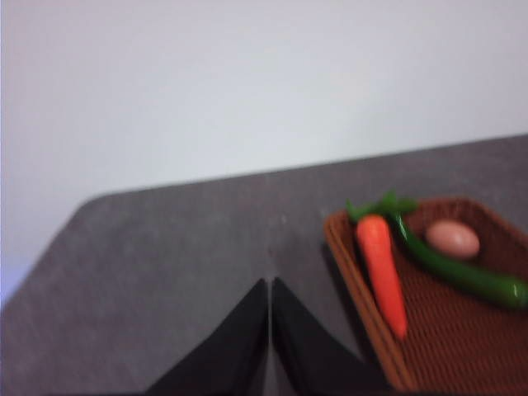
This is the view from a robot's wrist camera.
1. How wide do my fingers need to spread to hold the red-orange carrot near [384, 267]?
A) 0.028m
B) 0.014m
A
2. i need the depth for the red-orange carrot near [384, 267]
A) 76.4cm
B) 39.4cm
B
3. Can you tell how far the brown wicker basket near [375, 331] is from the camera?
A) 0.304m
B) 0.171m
A
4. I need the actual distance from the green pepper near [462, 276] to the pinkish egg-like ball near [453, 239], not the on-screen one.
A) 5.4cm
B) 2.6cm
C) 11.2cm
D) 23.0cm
A
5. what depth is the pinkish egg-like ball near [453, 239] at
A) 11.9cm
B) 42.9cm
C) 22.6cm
B
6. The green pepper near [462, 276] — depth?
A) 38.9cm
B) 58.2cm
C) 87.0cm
A
